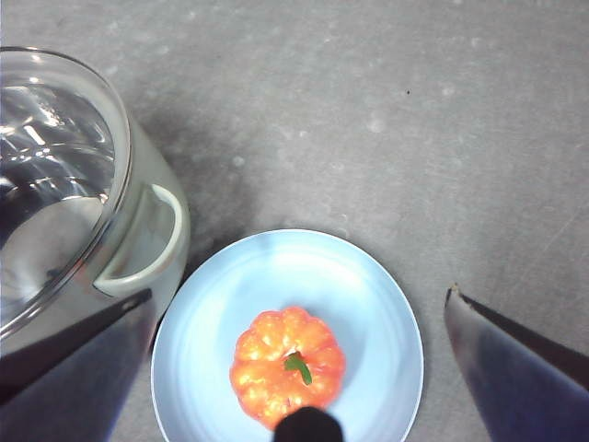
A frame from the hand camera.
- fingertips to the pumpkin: 155 mm
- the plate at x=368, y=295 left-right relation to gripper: right
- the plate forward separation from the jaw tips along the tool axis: 181 mm
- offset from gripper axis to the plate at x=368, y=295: right: 55 mm, then down: 109 mm
